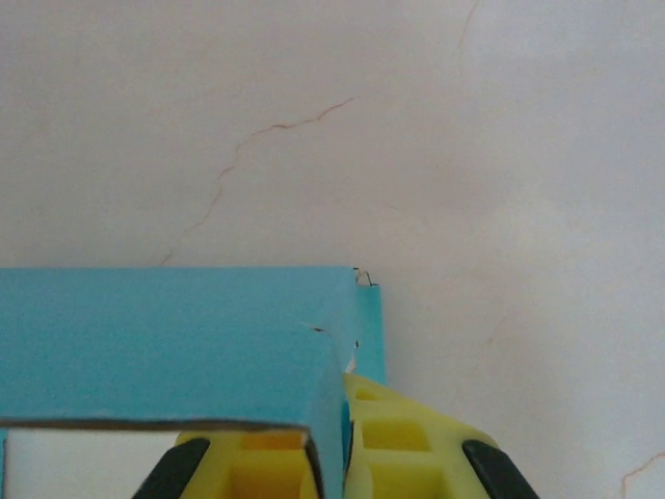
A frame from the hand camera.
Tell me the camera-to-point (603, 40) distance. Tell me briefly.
It's roughly 0.230m from the lens.
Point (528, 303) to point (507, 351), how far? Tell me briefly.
Somewhere around 0.028m.
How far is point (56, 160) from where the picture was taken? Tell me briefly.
I'd say 0.241m.
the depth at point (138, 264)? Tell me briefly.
The depth is 0.230m.
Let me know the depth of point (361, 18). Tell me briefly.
0.241m, roughly.
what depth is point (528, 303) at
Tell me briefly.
Roughly 0.214m from the viewpoint.
